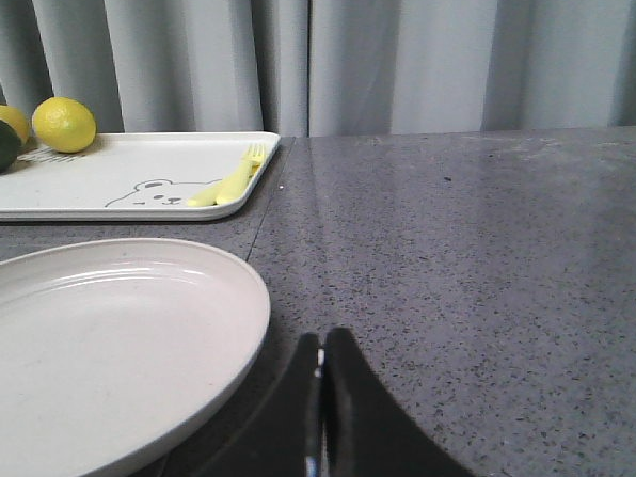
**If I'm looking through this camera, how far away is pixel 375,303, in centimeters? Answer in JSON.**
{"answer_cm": 31.5}

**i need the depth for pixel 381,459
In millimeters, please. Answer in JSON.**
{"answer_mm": 68}

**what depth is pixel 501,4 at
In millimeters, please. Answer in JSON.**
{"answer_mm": 634}

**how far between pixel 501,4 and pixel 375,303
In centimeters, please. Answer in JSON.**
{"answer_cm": 49.0}

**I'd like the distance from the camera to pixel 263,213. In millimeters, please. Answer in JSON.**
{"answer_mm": 455}

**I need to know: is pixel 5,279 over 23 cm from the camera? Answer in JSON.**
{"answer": true}

